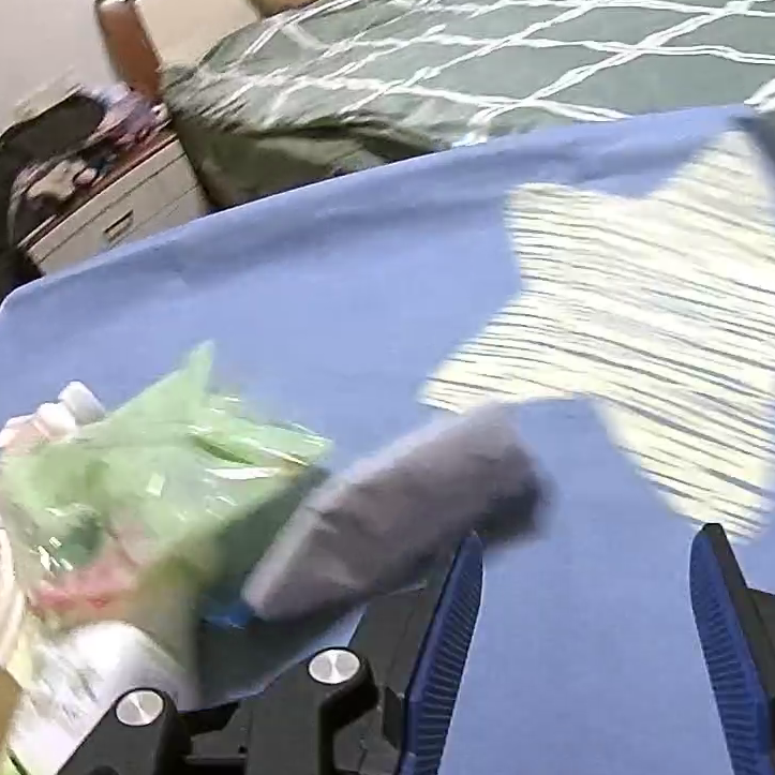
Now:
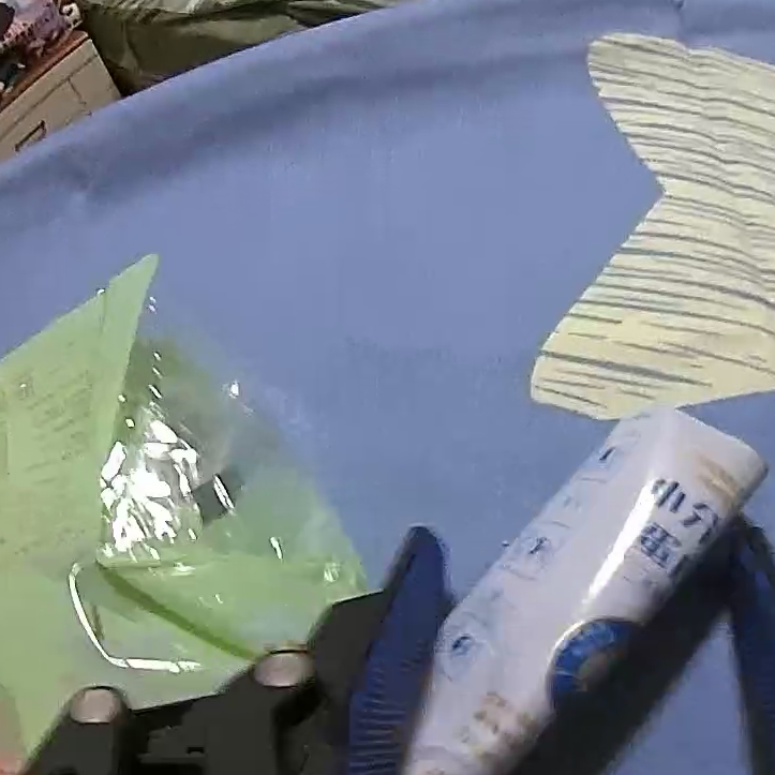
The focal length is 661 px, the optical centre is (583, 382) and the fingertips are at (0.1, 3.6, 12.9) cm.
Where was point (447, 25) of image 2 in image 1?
[421, 178]
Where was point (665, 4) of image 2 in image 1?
[568, 158]
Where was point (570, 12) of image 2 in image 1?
[505, 167]
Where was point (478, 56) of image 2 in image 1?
[442, 200]
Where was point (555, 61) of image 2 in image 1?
[489, 203]
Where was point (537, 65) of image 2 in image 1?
[478, 206]
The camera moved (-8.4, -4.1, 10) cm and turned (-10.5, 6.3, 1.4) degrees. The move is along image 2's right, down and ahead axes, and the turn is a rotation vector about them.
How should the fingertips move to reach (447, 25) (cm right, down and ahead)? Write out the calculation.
Match in image 1: (421, 178)
Lens distortion: significant, but it mostly cancels in the depth
Corrected for the turn = (421, 178) rotated by (10.5, -6.3, -1.4) degrees = (318, 31)
Disparity in x = 318 - 447 = -129 px
Pixels from centre = 318 - 583 = -265 px
Depth = (focal length · move right - pixels from centre · move ahead) / disparity = (661 · (-8.4) - (-265) · 10) / (-129) = (-5552.4 - (-2650)) / (-129) = -2902.4 / (-129) = 22.5 cm
Right of the camera ≈ -5.2 cm
Down from the camera ≈ -13.8 cm
Offset = (right, down, depth) - fingertips = (-5.2, -13.8, 22.5) - (0.1, 3.6, 12.9) = (-5.3, -17.4, 9.6) cm
If I closed now, would that point be between the fingertips? no
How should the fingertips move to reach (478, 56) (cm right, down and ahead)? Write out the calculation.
Match in image 1: (442, 200)
Lens distortion: significant, but it mostly cancels in the depth
Corrected for the turn = (442, 200) rotated by (10.5, -6.3, -1.4) degrees = (344, 57)
Disparity in x = 344 - 478 = -134 px
Pixels from centre = 344 - 583 = -239 px
Depth = (focal length · move right - pixels from centre · move ahead) / disparity = (661 · (-8.4) - (-239) · 10) / (-134) = (-5552.4 - (-2390)) / (-134) = -3162.4 / (-134) = 23.6 cm
Right of the camera ≈ -4.1 cm
Down from the camera ≈ -12.9 cm
Offset = (right, down, depth) - fingertips = (-4.1, -12.9, 23.6) - (0.1, 3.6, 12.9) = (-4.2, -16.5, 10.7) cm
If I closed now, would that point be between the fingertips? no
